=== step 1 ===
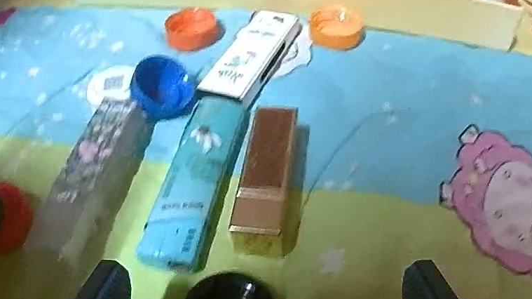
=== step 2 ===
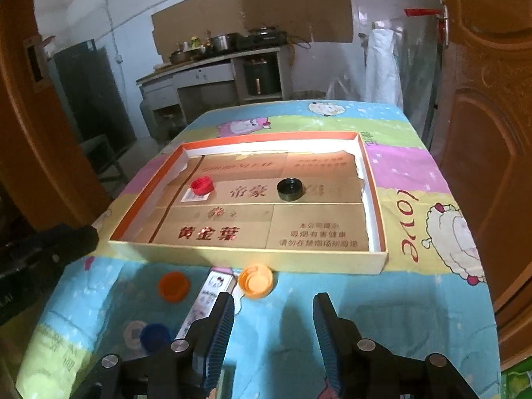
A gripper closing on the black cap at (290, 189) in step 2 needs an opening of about 3.1 centimeters.
